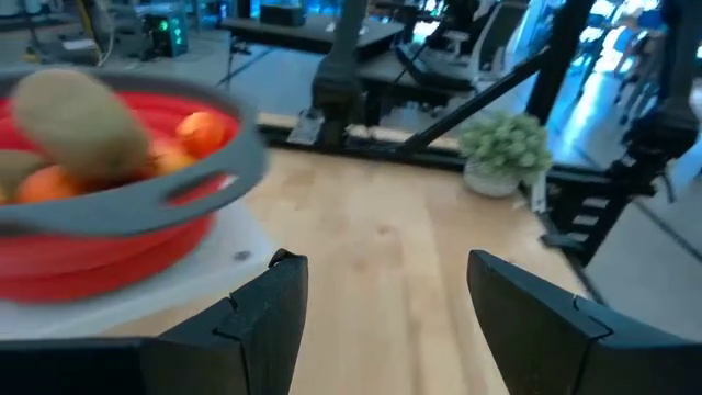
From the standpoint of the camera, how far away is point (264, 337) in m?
0.069

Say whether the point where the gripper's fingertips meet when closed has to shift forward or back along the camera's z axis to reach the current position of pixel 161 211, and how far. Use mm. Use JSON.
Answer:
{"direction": "forward", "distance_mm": 22}

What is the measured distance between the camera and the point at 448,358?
0.339 metres

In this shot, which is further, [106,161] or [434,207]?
[434,207]

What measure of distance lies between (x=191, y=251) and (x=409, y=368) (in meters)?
0.222

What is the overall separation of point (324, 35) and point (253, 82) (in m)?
3.014

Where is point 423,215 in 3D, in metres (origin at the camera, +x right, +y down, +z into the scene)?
(0.108, 0.023, 0.548)

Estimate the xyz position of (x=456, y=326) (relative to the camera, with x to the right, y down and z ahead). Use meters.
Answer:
(0.109, 0.133, 0.374)

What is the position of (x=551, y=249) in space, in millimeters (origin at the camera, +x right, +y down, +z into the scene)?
(286, 70, 511)

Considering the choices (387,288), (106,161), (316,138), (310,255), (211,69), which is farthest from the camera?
(211,69)

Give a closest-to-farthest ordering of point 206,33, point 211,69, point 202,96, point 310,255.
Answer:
1. point 202,96
2. point 310,255
3. point 211,69
4. point 206,33

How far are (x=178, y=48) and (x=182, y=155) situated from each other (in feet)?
16.212

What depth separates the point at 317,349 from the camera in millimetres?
333

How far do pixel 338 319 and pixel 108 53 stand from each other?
477.3 cm

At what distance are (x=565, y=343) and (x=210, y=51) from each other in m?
5.352

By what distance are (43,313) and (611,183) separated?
839mm

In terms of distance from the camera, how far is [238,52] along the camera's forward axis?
1.162 meters

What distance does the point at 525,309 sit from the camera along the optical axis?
7.5 centimetres

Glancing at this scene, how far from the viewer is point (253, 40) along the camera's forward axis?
1.080 meters

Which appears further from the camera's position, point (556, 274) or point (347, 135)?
point (347, 135)

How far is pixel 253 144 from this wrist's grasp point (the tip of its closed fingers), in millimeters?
111

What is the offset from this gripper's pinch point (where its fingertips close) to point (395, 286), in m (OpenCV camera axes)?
(0.038, 0.081, 0.304)

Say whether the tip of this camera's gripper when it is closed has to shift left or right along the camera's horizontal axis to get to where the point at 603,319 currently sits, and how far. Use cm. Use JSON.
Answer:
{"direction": "right", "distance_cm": 3.5}

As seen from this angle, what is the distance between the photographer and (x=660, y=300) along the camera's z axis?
5.623 ft

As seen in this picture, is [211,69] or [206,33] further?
[206,33]

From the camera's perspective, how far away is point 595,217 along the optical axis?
0.711 m

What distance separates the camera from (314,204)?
540 millimetres
